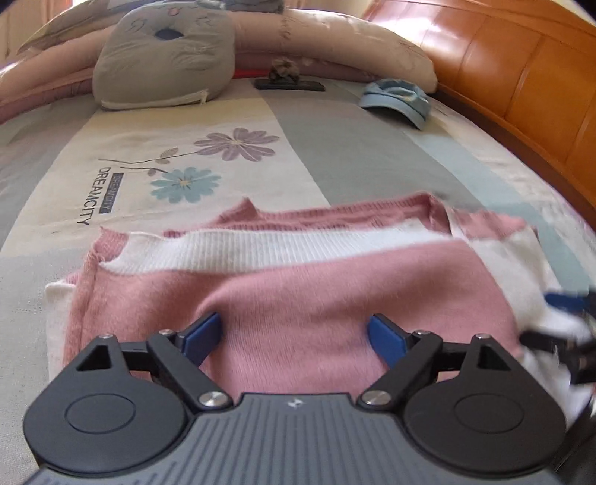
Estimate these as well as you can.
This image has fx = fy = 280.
In camera coordinates, pixel [267, 168] has a depth of twelve inches.
From the camera's viewpoint, the farther of pixel [274, 391] and pixel [399, 315] is pixel [399, 315].
Judging by eye, pixel [303, 184] is eleven inches from the camera.
Pixel [85, 297] lies at roughly five inches from the camera.
